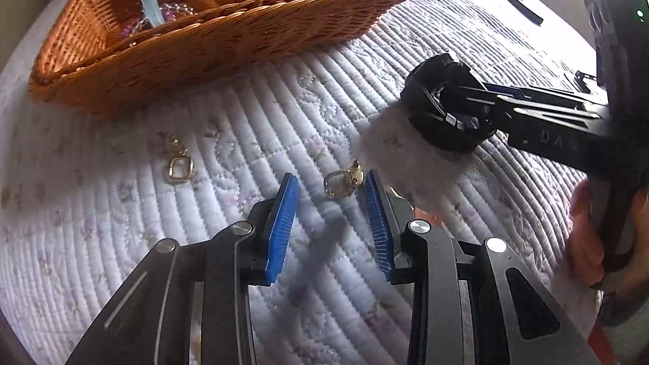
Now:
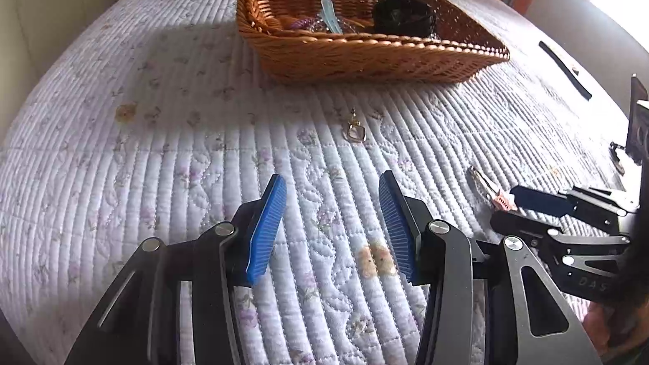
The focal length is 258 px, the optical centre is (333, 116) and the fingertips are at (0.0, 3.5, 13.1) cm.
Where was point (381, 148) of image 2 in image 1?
[215, 183]
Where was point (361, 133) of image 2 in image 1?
[185, 168]
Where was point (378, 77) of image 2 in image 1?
[218, 70]
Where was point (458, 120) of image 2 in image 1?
[345, 100]
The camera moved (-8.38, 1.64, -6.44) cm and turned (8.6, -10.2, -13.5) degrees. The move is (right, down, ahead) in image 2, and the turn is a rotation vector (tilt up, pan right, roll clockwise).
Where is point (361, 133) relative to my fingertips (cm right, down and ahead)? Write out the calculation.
In image 1: (185, 168)
Lens distortion: too large to triangulate
Estimated depth ~ 19.4 cm
Right of the camera = (x - centre x) * depth / focal length = (361 - 333) * 19.4 / 258 = 2.1 cm
Down from the camera = (y - centre y) * depth / focal length = (133 - 116) * 19.4 / 258 = 1.3 cm
Offset = (right, down, depth) - fingertips = (2.1, 1.3, 19.4) - (0.0, 3.5, 13.1) = (2.1, -2.2, 6.3) cm
Is that point where the fingertips would close? no
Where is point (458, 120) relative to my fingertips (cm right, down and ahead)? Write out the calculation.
In image 1: (345, 100)
Lens distortion: too large to triangulate
Estimated depth ~ 22.9 cm
Right of the camera ~ 12.1 cm
Down from the camera ~ 0.4 cm
Offset = (right, down, depth) - fingertips = (12.1, 0.4, 22.9) - (0.0, 3.5, 13.1) = (12.1, -3.1, 9.8) cm
Is that point where the fingertips would close? no
